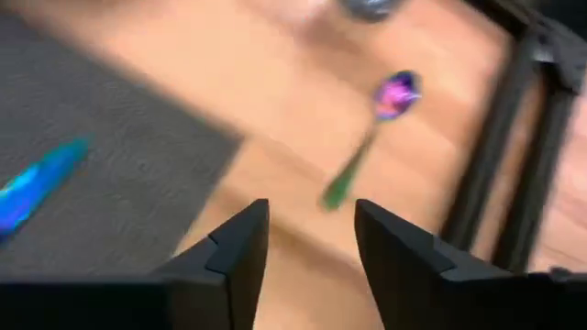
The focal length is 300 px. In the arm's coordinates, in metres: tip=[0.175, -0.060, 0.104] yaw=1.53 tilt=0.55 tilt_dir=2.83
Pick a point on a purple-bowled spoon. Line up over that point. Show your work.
Purple-bowled spoon: pixel (372, 137)
Where the gripper would land: (282, 216)
Gap right in the image ~ 0.080 m
Gap up in the image ~ 0.069 m
Image right, in the arm's axes = (cos(yaw), sin(yaw)) = (cos(1.53), sin(1.53)) = (0.041, 0.999)
Image up, in the arm's axes = (-sin(yaw), cos(yaw)) = (-0.999, 0.041)
Move = gap right * image right + gap up * image up = 0.080 * (0.041, 0.999) + 0.069 * (-0.999, 0.041) = (-0.066, 0.083) m
Target = tip + move = (0.175, -0.060) + (-0.066, 0.083) = (0.109, 0.023) m
Distance to move = sqrt((-0.066)**2 + 0.083**2) = 0.106 m
Lined up to begin with (within 0.02 m)? 0.106 >= 0.02, so no
